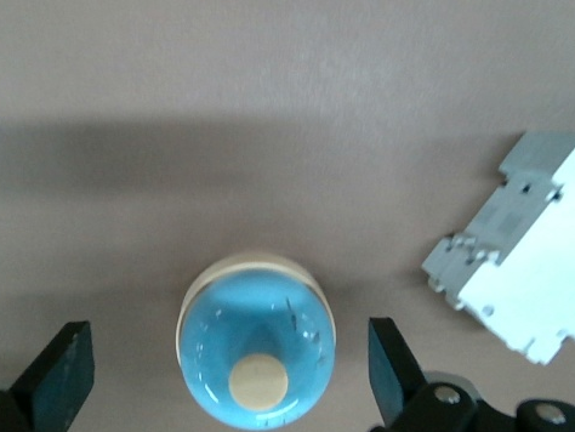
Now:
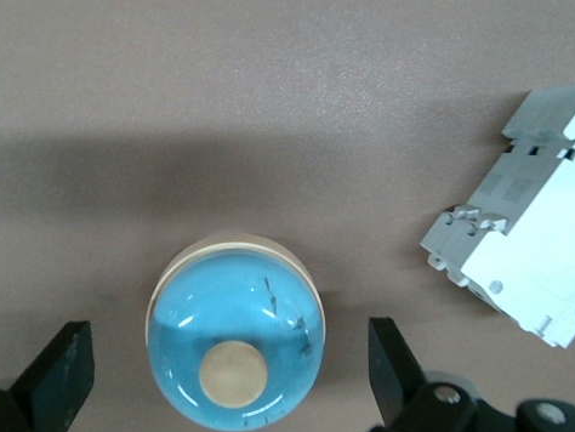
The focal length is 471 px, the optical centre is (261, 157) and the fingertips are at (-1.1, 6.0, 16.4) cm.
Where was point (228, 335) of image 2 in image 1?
[254, 349]
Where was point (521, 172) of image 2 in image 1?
[514, 208]
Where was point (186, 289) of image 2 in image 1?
[214, 305]
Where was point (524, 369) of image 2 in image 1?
[509, 380]
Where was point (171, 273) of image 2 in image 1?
[201, 289]
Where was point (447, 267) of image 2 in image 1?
[445, 290]
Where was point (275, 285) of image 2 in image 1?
[295, 304]
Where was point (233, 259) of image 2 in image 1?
[257, 279]
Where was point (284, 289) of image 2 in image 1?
[302, 306]
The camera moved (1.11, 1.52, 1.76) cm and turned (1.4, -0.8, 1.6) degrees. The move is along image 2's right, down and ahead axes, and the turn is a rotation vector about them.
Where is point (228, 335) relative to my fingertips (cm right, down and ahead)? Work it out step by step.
In image 1: (254, 349)
Lens distortion: small
With the camera's turn undone = (254, 349) rotated by (-1.4, 0.8, -1.6) degrees = (266, 363)
Parallax in x = 266 - 228 = 38 px
Pixels from centre = 266 - 261 = 5 px
Depth = (focal length * move right - pixels from centre * move ahead) / parallax = (471 * 1.11 - 5 * 1.76) / 38 = (522.81 - 8.8) / 38 = 514.01 / 38 = 13.5 cm
Right of the camera = (x - centre x) * depth / focal length = (228 - 261) * 13.5 / 471 = -0.9 cm
Down from the camera = (y - centre y) * depth / focal length = (335 - 157) * 13.5 / 471 = 5.1 cm
From the fingertips = (right, down, depth) - fingertips = (-0.9, 5.1, 13.5) - (-1.1, 6.0, 16.4) = (0.2, -0.9, -2.9) cm
Is that point where the fingertips would close? maybe
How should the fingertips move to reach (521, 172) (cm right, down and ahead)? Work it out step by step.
In image 1: (514, 208)
Lens distortion: small
With the camera's turn undone = (514, 208) rotated by (-1.4, 0.8, -1.6) degrees = (525, 213)
Parallax in y = 213 - 172 = 41 px
Pixels from centre = 213 - 157 = 56 px
Depth = (focal length * move down - pixels from centre * move ahead) / parallax = (471 * 1.52 - 56 * 1.76) / 41 = (715.92 - 98.56) / 41 = 617.36 / 41 = 15.1 cm
Right of the camera = (x - centre x) * depth / focal length = (521 - 261) * 15.1 / 471 = 8.3 cm
Down from the camera = (y - centre y) * depth / focal length = (172 - 157) * 15.1 / 471 = 0.5 cm
From the fingertips = (right, down, depth) - fingertips = (8.3, 0.5, 15.1) - (-1.1, 6.0, 16.4) = (9.4, -5.5, -1.3) cm
Is that point where the fingertips would close? no
